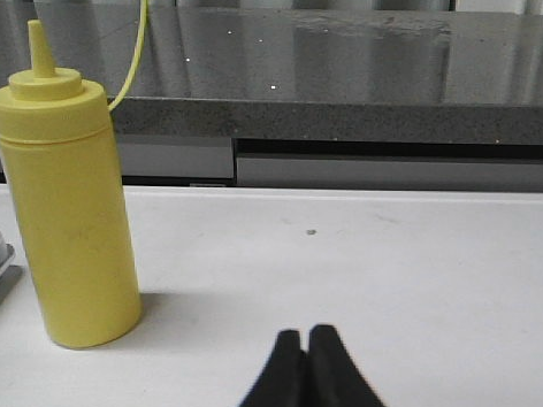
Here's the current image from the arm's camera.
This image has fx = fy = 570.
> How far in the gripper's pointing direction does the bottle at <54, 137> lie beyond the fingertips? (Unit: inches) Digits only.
8.0
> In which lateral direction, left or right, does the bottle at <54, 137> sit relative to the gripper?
left
